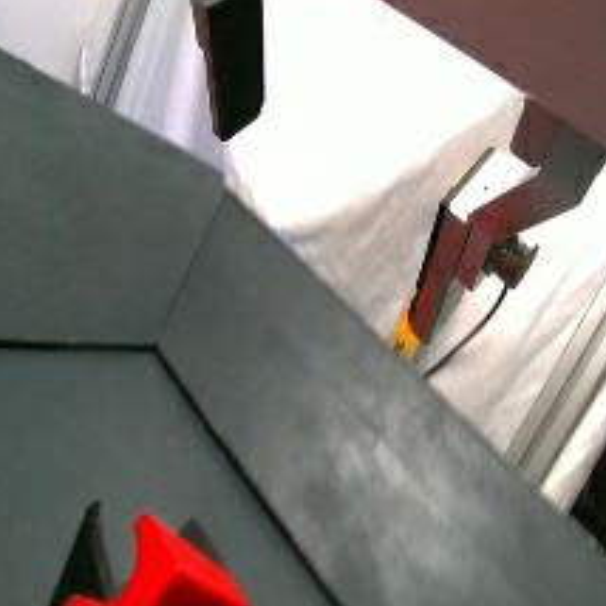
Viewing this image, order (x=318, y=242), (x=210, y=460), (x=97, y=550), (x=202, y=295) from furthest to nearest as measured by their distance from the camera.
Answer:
1. (x=318, y=242)
2. (x=202, y=295)
3. (x=210, y=460)
4. (x=97, y=550)

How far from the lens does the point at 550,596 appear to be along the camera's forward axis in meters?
0.402

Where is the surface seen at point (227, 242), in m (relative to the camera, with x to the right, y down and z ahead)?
(-0.104, -0.063, 0.610)

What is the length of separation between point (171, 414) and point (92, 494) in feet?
0.440

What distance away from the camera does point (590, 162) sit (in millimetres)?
114

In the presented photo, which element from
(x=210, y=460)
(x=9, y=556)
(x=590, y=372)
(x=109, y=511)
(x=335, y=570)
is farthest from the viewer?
(x=590, y=372)

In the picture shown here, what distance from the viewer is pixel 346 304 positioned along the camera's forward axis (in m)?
0.564

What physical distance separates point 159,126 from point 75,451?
625 mm

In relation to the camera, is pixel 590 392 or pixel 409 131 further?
pixel 409 131

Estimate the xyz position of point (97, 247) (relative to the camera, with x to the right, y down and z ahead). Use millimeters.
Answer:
(-219, -44, 467)

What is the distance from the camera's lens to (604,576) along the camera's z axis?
1.349ft

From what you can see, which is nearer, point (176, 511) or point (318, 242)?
point (176, 511)

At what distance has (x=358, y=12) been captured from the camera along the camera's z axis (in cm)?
69.4

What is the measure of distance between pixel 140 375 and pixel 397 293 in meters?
0.359

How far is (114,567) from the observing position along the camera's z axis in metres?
0.300

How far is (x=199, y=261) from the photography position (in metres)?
0.592

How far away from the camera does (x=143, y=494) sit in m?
0.362

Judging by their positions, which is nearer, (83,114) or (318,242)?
(83,114)

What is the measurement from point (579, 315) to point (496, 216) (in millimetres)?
475

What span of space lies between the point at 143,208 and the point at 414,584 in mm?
421

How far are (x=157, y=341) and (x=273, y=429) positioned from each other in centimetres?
16.7

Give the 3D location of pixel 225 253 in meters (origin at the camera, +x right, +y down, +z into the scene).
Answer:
(-0.106, -0.051, 0.600)

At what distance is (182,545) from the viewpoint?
0.640ft
